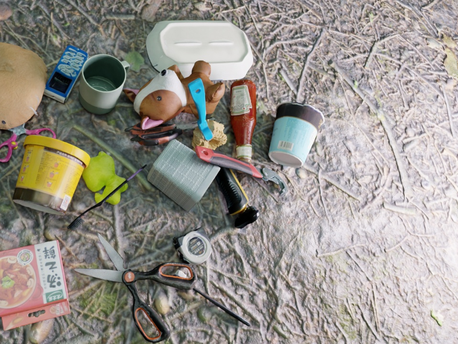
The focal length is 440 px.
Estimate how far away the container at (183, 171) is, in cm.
86.8
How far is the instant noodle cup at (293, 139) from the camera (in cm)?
97.5
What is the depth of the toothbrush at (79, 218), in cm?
82.2
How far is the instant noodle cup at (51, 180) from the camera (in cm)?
77.8
